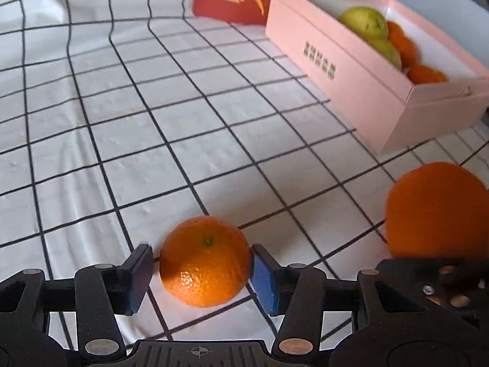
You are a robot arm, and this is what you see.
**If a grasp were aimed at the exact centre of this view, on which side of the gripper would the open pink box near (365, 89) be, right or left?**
right

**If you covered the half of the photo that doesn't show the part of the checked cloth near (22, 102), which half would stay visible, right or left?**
left

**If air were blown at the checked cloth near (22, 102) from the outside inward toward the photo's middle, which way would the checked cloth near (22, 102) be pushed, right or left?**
right

